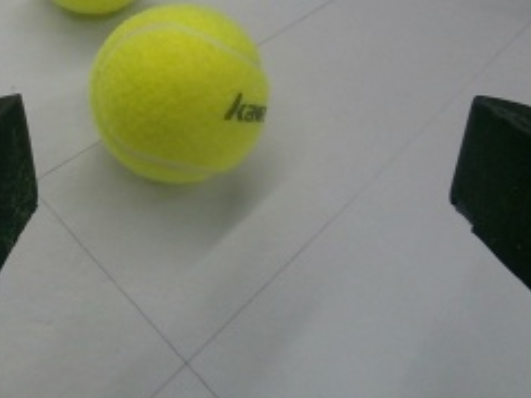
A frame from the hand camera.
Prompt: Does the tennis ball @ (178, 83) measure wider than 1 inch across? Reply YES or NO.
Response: YES

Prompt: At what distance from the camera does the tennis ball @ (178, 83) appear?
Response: 0.151 metres

